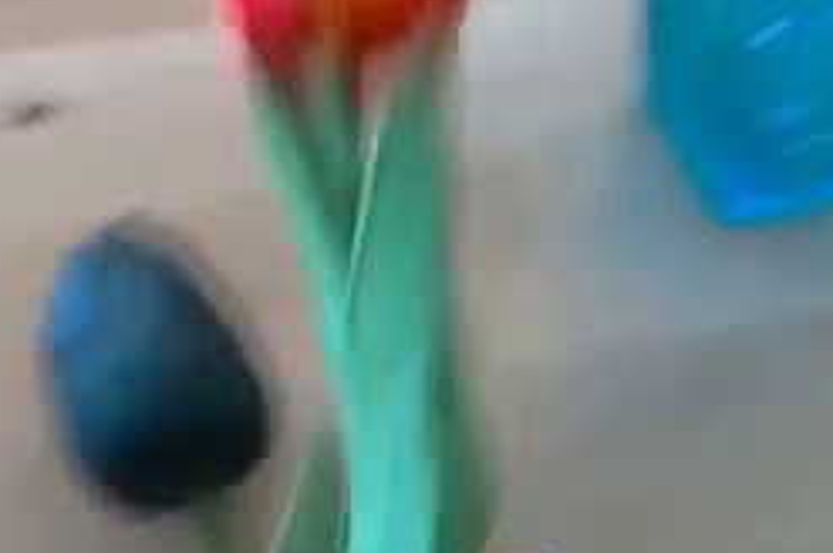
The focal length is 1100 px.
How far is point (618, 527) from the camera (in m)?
0.20
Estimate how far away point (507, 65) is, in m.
0.24
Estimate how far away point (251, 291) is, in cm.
21.4
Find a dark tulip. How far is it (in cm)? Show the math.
Pixel: (156, 389)
Edge pixels: (79, 246), (204, 497)
Size in pixels = sqrt((204 - 79)**2 + (497 - 246)**2) = 280 px
Physical size ~ 4.7 cm
Depth = focal length * physical size / size in pixels = 1100 * 4.7 / 280 = 18.5 cm
